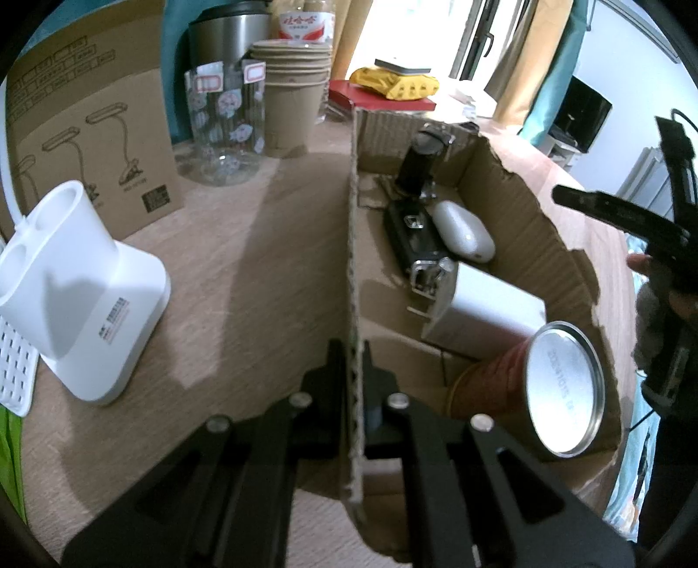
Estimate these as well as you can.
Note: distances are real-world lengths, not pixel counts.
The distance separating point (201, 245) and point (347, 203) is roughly 12cm.
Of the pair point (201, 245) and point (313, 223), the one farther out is point (313, 223).
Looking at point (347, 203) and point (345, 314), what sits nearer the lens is point (345, 314).
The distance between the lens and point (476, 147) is 21cm.
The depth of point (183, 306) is 14cm.
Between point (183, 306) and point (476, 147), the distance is 27cm.
